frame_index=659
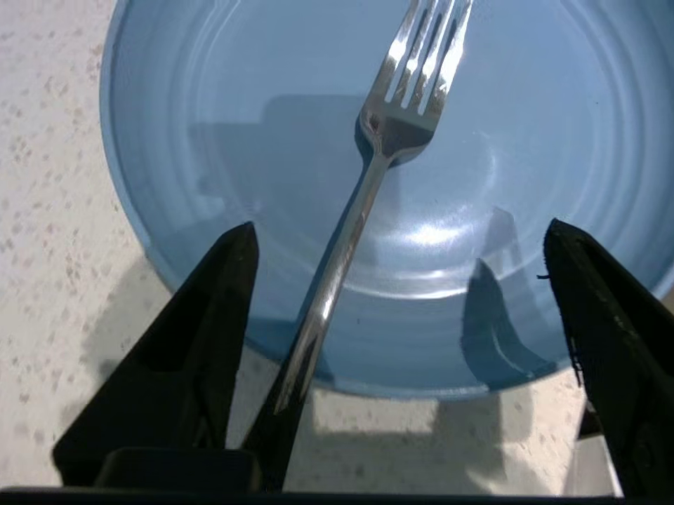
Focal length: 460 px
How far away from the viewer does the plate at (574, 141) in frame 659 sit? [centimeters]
About 15.9 centimetres.
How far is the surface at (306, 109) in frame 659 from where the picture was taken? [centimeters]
About 15.9 centimetres.
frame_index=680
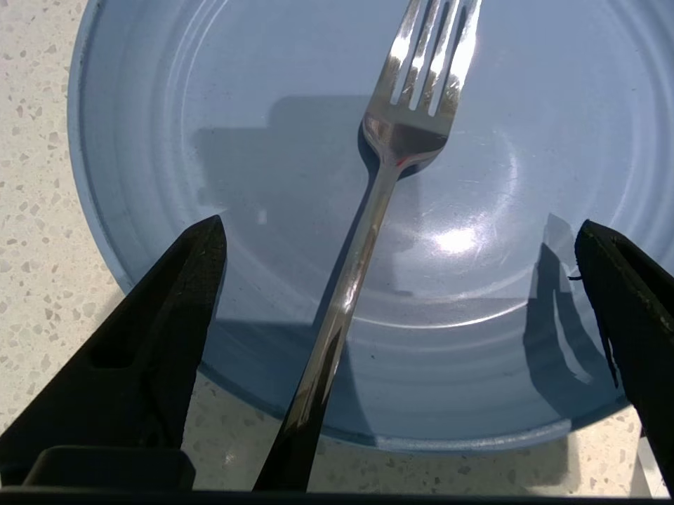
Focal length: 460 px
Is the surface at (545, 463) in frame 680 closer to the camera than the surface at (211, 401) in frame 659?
No.
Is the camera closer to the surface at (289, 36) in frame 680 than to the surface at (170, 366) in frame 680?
No.
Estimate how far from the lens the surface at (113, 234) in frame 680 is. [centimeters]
About 12.1 centimetres.
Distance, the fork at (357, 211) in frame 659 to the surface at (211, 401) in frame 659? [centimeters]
About 8.0 centimetres.
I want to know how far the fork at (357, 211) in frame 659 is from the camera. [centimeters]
About 14.5 centimetres.
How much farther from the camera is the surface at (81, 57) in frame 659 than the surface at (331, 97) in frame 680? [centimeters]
2.4 centimetres.
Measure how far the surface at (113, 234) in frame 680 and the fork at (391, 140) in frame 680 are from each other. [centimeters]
About 8.1 centimetres.
